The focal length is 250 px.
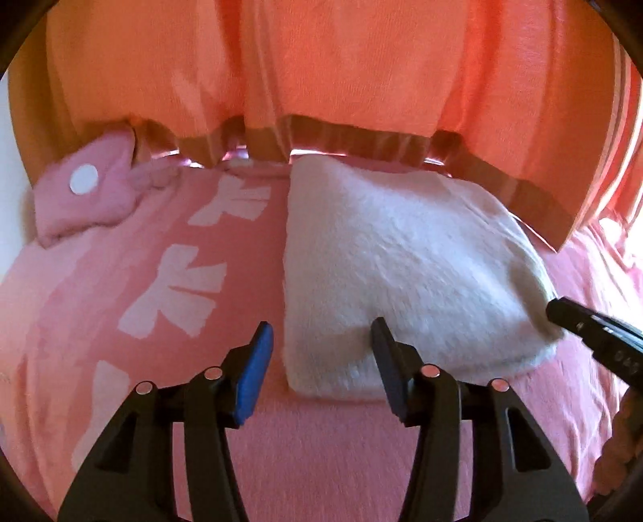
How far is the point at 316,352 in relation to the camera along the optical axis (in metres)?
0.128

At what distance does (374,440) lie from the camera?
12.3 centimetres

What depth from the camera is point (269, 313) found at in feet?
0.609

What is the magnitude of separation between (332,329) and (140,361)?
0.490 ft

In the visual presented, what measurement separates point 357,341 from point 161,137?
1.215 ft

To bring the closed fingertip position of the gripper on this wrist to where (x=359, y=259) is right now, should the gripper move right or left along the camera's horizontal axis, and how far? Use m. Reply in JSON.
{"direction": "right", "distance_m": 0.024}

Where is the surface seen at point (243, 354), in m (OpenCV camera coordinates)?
(-0.029, 0.033, 0.088)

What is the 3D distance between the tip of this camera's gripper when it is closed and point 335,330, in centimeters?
0.8

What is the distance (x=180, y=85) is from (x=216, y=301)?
0.256m

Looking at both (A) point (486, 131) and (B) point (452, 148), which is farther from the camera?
(B) point (452, 148)

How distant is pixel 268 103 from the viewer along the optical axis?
26.9 centimetres

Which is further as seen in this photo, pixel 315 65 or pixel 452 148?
pixel 452 148

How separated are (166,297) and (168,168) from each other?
0.237 m

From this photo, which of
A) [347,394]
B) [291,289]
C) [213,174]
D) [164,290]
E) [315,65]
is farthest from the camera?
[213,174]

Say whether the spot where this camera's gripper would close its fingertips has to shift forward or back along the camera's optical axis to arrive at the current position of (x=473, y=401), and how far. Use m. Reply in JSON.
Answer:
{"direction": "back", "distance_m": 0.066}

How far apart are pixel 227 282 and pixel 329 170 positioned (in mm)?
146

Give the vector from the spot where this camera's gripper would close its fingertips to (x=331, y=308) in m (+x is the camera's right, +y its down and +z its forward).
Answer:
(0.006, -0.012, 0.005)

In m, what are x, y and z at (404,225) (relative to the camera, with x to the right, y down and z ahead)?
(0.062, -0.030, 0.175)

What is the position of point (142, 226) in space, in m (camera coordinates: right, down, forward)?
(-0.219, -0.049, 0.248)

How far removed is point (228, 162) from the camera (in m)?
0.346

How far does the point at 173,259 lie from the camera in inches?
8.58

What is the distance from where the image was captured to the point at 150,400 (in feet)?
0.190

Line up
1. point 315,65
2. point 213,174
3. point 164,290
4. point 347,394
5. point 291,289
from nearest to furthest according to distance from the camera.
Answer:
1. point 347,394
2. point 291,289
3. point 164,290
4. point 315,65
5. point 213,174

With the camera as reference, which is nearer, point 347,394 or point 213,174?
point 347,394

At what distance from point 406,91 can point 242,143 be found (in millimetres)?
261

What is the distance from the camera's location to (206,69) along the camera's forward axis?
0.203 m

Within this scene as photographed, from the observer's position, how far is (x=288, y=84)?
261mm
